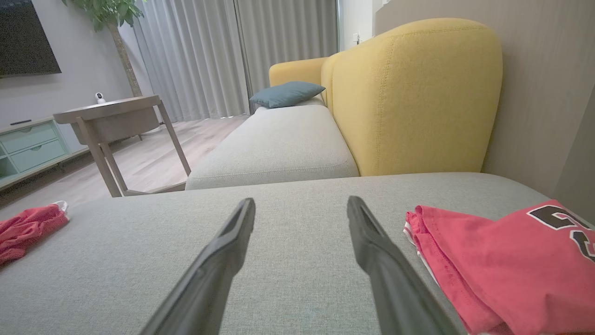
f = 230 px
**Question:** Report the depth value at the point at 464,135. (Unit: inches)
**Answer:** 22.0 inches

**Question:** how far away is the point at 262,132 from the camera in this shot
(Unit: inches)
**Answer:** 38.6 inches

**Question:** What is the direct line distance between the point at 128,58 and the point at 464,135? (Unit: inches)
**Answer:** 156.2 inches

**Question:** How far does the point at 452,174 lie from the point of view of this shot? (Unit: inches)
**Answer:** 19.6 inches

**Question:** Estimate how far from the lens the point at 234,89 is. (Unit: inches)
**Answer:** 144.2 inches

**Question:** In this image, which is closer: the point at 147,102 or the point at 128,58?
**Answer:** the point at 147,102

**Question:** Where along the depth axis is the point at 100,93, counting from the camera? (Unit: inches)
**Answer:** 107.4 inches

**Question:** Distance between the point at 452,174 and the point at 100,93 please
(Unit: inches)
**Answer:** 146.6 inches

